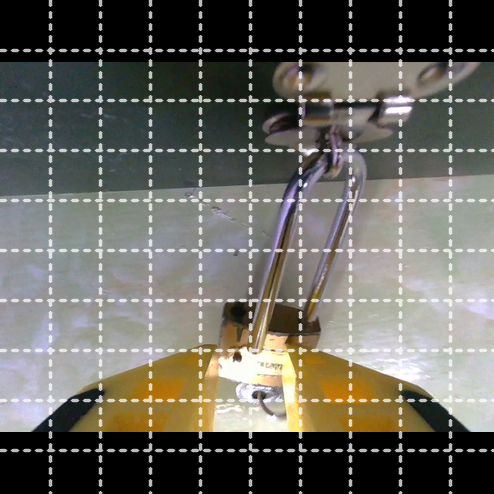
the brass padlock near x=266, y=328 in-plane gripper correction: 0.4 cm to the right, then 1.2 cm up
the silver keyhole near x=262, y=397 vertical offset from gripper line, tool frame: 2.9 cm down
